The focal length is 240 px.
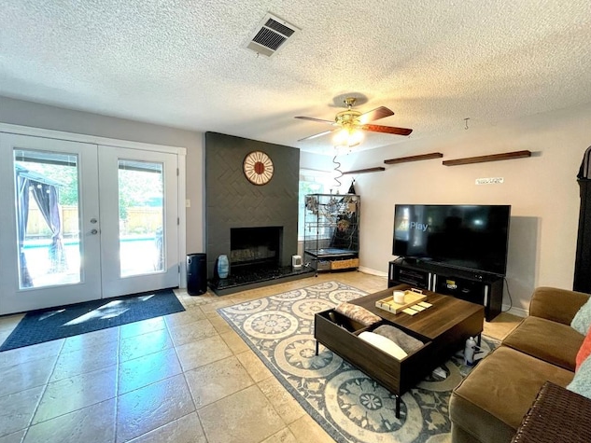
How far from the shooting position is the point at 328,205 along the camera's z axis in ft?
16.1

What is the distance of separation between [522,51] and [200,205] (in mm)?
3915

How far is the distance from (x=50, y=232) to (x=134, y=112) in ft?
5.75

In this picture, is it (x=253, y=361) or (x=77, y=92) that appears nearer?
(x=253, y=361)

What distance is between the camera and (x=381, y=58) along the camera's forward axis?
1800 millimetres

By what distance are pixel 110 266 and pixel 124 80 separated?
234cm

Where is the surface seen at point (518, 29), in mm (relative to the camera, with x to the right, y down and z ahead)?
(1365, -1177, 1483)

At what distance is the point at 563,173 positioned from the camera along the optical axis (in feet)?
8.85

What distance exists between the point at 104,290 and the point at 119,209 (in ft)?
3.59

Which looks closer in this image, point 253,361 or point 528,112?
point 253,361

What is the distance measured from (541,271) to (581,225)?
85 centimetres

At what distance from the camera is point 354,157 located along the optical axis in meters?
5.17

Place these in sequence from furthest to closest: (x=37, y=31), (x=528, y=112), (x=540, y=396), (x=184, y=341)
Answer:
(x=528, y=112)
(x=184, y=341)
(x=37, y=31)
(x=540, y=396)

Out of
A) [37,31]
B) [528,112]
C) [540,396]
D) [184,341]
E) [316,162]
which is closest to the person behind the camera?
[540,396]

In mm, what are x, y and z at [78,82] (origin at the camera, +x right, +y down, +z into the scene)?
(-2017, -1296, 2264)

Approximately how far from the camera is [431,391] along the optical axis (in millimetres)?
1728

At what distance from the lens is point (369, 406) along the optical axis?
5.22ft

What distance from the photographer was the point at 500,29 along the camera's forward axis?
1.49 meters

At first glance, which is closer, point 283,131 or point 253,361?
point 253,361

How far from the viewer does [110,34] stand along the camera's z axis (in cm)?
160

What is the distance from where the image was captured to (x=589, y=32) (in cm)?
149

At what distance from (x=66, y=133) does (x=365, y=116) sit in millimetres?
3443

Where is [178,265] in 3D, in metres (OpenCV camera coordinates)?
(-1.79, 0.67, 3.73)
